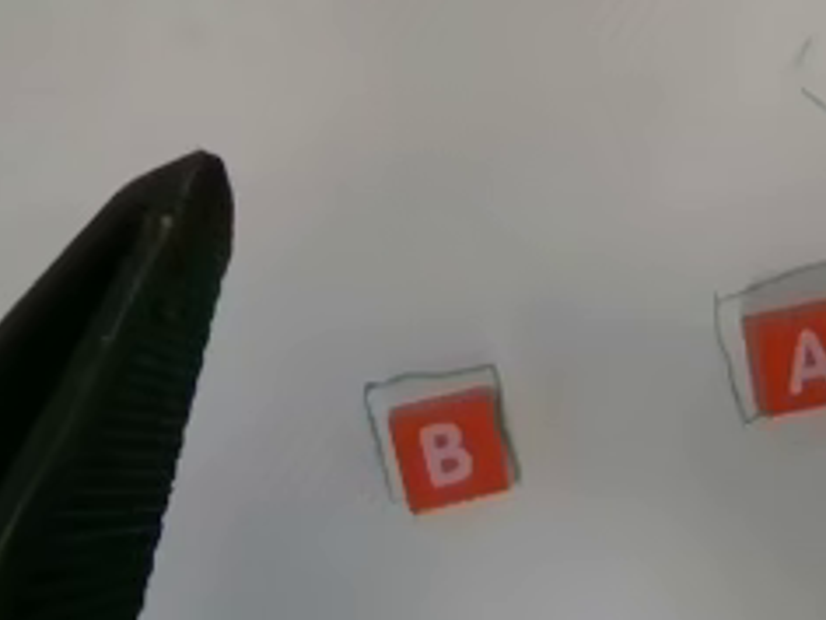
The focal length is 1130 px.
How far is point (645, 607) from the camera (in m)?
0.35
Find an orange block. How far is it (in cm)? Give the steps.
Pixel: (799, 341)
Edges: (792, 305), (813, 408)
Span in the image = sqrt((813 - 792)**2 + (408 - 305)**2) = 105 px
Actual span ~ 3.2 cm
Distance = focal length * actual span / span in the image = 1130 * 3.2 / 105 = 34.4 cm
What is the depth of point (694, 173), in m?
0.35
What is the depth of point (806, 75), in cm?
35.0
